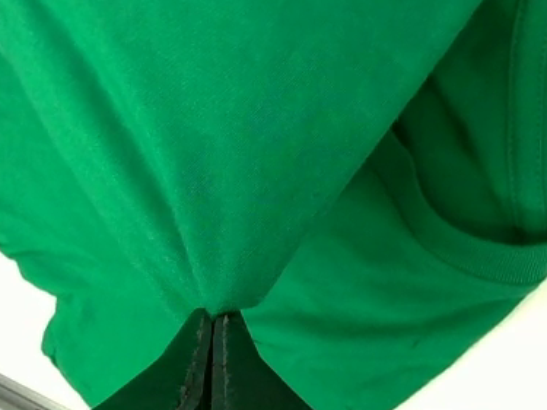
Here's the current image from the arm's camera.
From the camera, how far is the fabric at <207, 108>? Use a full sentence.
The distance between the camera and the fabric at <207, 108> comes out to 7.2 in.
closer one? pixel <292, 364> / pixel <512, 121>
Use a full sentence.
Checking pixel <292, 364> against pixel <512, 121>, the one with less depth is pixel <512, 121>.
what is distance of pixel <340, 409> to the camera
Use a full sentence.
The camera depth at pixel <340, 409> is 10.6 in.
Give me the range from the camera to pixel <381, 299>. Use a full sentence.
Seen from the camera, pixel <381, 299> lies at a depth of 9.4 in.
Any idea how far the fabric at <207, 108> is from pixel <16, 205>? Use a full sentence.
The Euclidean distance from the fabric at <207, 108> to pixel <16, 205> measures 8.6 in.
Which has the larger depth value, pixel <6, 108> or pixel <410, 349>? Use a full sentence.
Checking pixel <6, 108> against pixel <410, 349>, the farther from the camera turns out to be pixel <6, 108>.
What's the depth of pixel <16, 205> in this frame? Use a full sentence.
The camera depth at pixel <16, 205> is 13.7 in.
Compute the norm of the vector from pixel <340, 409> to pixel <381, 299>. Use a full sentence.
From pixel <340, 409> to pixel <381, 299> it is 2.6 in.
